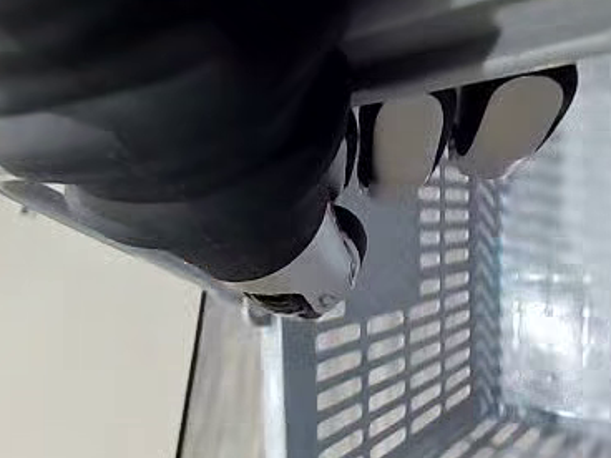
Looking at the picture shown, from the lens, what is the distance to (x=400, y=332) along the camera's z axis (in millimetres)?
295

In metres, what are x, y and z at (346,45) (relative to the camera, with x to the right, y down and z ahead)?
(0.005, -0.024, 0.068)

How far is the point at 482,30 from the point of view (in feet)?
0.220

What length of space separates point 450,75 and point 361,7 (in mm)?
19

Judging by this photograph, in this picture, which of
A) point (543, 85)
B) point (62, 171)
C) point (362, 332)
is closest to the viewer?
point (62, 171)

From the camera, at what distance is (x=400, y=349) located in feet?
0.973

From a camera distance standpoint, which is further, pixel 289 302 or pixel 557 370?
pixel 557 370

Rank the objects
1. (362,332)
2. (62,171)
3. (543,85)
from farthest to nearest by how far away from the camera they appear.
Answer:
(362,332), (543,85), (62,171)

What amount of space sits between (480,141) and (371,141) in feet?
0.075

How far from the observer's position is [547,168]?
1.012 feet

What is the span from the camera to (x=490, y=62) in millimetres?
73

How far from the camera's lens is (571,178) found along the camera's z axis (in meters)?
0.303

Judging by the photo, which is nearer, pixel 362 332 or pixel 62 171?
pixel 62 171

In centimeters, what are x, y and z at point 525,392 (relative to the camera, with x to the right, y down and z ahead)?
(14.7, 10.9, 33.0)

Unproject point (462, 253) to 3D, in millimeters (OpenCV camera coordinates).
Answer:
(103, 16, 329)

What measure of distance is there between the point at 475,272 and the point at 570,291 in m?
0.057

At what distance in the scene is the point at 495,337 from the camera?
1.107ft

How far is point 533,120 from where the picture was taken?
0.098m

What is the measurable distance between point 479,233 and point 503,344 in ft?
0.255

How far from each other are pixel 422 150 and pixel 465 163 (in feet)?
0.050

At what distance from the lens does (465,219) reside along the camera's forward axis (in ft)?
1.074

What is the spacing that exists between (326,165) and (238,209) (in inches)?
0.62

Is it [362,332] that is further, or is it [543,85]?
[362,332]
